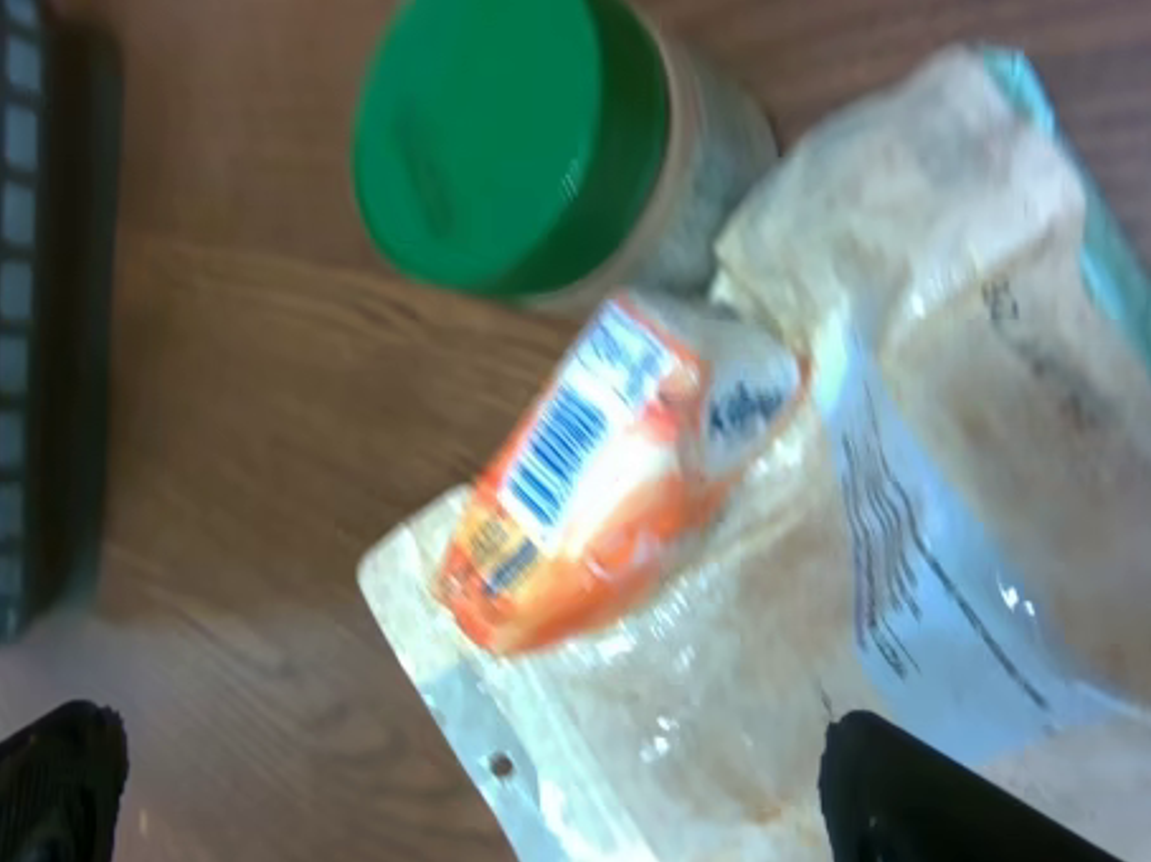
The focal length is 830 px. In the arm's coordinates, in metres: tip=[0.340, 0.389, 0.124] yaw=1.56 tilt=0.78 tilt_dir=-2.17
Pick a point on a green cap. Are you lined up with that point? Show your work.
Green cap: at (510, 122)
Where the gripper would land if lowered vertically: (841, 586)
Gap right in the image ≈ -0.035 m
Gap up in the image ≈ 0.093 m
Image right, in the arm's axes = (cos(yaw), sin(yaw)) = (cos(1.56), sin(1.56)) = (0.011, 1.000)
Image up, in the arm's axes = (-sin(yaw), cos(yaw)) = (-1.000, 0.011)
Move = gap right · image right + gap up · image up = -0.035 · (0.011, 1.000) + 0.093 · (-1.000, 0.011) = (-0.093, -0.034) m
Target = tip + move = (0.340, 0.389) + (-0.093, -0.034) = (0.247, 0.355) m
Distance to move = √((-0.093)² + (-0.034)²) = 0.099 m
Lined up (within 0.02 m)? 0.099 ≥ 0.02, so no
